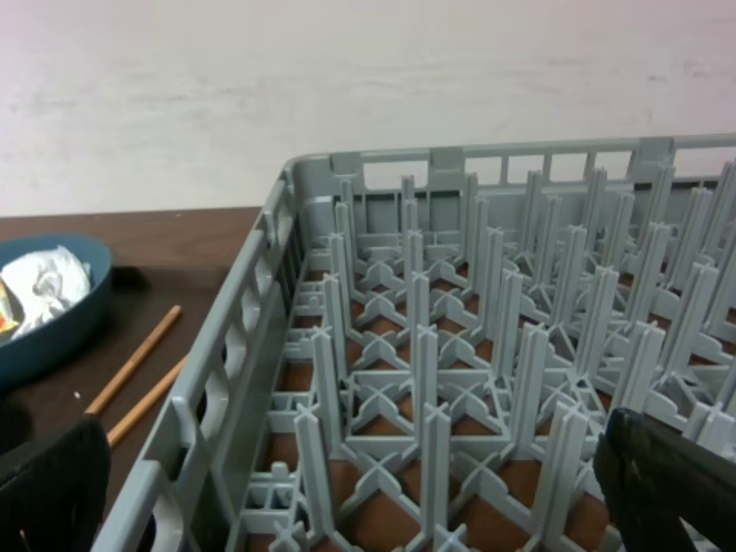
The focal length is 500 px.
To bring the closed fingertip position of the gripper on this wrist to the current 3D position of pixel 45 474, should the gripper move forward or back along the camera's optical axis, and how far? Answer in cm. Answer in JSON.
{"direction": "back", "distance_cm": 2.2}

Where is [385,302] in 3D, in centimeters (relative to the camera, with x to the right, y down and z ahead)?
(1.3, 2.1, 39.2)

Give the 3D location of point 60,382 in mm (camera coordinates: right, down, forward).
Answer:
(-229, 79, 357)

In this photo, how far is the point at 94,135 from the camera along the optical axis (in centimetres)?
58.3

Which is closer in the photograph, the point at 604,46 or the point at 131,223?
the point at 604,46

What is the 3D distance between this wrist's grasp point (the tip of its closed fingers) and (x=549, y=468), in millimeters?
159

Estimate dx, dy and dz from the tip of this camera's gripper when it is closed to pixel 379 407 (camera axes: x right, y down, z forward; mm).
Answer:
(11, 47, 215)

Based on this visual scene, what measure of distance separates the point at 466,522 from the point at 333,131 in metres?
0.440

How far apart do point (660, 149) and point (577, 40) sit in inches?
5.93

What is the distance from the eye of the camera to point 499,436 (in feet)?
0.961

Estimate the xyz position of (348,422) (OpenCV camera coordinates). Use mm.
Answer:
(-12, 88, 298)

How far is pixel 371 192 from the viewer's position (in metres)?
0.483

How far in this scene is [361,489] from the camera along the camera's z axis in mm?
257

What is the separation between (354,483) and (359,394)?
0.208 feet

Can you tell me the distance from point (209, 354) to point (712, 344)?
0.325m

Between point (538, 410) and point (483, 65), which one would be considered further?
point (483, 65)

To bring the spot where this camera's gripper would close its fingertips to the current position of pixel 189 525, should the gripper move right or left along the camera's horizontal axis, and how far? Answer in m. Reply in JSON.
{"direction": "left", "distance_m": 0.068}

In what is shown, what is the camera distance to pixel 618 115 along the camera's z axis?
0.556 metres

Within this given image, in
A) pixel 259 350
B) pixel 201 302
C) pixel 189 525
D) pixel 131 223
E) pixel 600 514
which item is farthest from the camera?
pixel 131 223

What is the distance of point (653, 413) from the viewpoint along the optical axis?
0.300m

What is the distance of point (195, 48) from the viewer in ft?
1.741

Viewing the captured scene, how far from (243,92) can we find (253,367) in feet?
1.234

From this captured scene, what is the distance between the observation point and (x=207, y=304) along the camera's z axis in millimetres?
434

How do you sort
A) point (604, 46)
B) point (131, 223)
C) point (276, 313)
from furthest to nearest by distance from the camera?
point (131, 223) → point (604, 46) → point (276, 313)

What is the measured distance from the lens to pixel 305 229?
0.480 m

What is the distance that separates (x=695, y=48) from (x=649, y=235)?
1.040 ft
